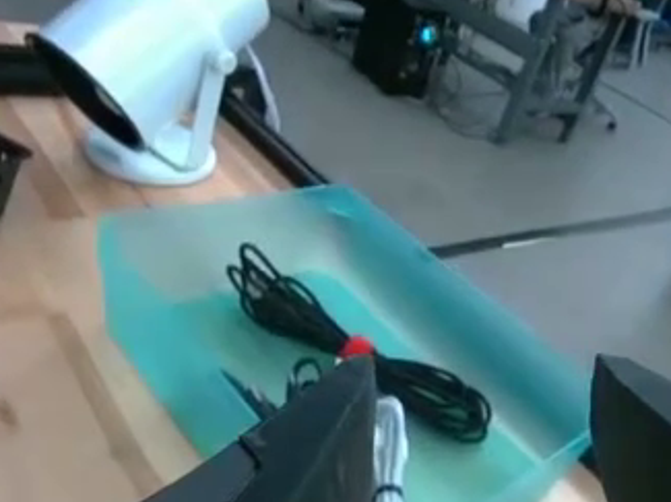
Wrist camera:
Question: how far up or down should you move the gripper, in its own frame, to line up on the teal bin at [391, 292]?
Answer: Down 12.6 cm.

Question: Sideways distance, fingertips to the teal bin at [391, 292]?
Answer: Left 4.0 cm.

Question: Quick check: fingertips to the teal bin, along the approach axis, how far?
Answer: 35.1 cm.

